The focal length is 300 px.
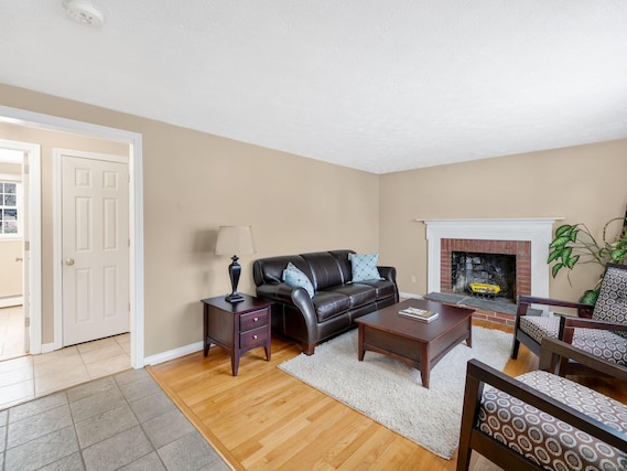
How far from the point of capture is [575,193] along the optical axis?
3.83m

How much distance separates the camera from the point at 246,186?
350 cm

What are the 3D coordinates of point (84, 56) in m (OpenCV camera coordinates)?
(-1.39, -1.08, 1.75)

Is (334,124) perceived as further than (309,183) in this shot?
No

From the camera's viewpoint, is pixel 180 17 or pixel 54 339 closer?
pixel 180 17

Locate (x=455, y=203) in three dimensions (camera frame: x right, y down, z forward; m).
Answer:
(2.23, -0.51, 4.75)

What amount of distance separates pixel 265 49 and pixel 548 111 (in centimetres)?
259

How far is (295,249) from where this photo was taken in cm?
415

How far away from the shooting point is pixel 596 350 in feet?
7.29

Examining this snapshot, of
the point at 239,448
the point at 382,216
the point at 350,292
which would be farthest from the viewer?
the point at 382,216

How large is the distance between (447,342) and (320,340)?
3.94 ft

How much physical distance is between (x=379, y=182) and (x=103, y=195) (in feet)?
14.4

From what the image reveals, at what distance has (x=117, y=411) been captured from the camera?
2.06 m

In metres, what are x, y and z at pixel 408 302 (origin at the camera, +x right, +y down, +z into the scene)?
(1.08, 0.77, 3.43)

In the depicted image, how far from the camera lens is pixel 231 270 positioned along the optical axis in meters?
2.88

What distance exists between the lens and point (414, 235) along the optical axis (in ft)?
17.0

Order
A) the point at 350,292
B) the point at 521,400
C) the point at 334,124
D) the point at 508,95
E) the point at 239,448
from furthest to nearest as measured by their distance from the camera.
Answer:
the point at 350,292
the point at 334,124
the point at 508,95
the point at 239,448
the point at 521,400

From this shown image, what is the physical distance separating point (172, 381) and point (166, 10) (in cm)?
261

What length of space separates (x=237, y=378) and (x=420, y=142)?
129 inches

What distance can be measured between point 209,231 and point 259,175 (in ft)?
3.15

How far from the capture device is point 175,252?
9.56 ft

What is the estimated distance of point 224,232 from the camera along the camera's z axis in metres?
2.86

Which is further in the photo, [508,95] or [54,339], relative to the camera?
[54,339]
